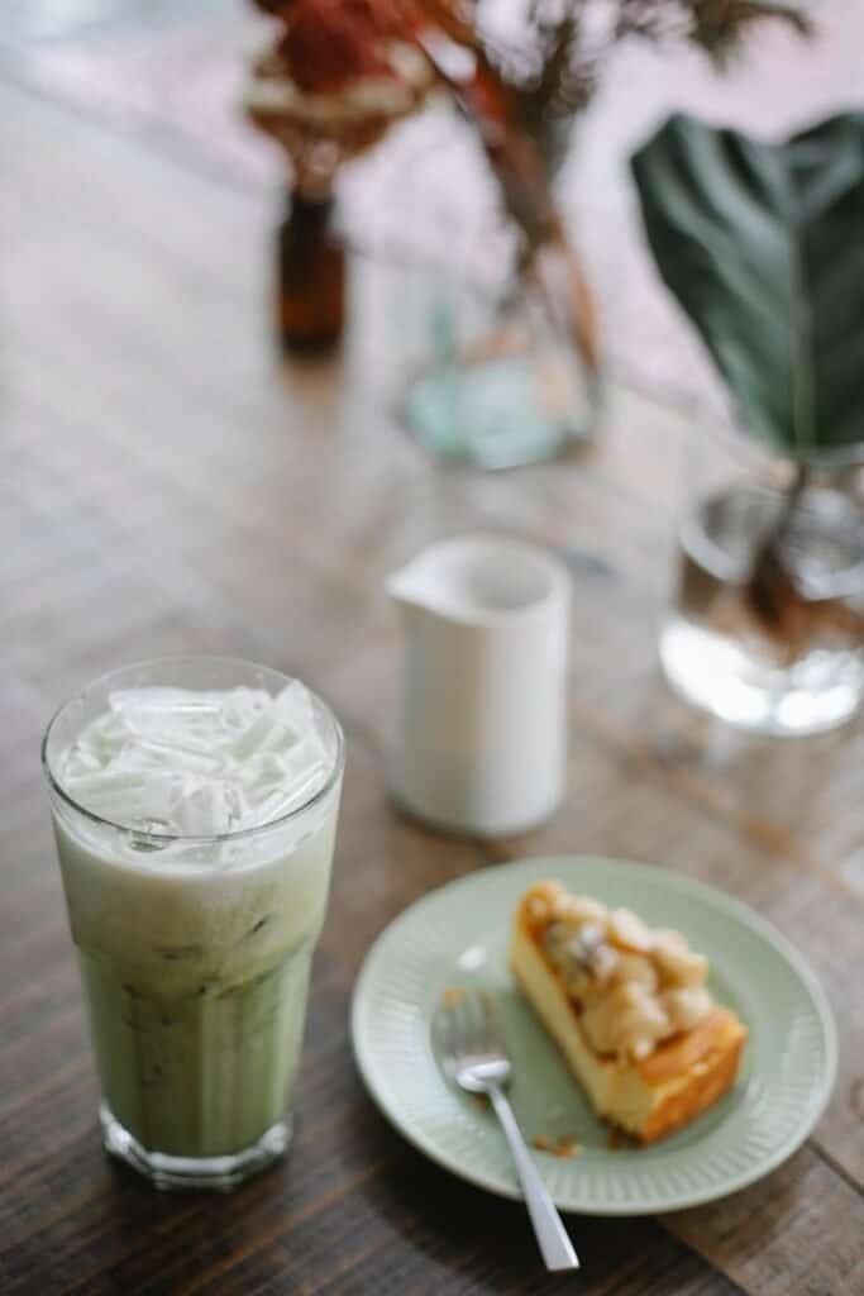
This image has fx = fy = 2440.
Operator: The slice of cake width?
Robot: 0.054m
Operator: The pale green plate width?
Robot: 0.159m
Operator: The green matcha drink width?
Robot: 0.076m
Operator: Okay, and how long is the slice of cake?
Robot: 0.089m
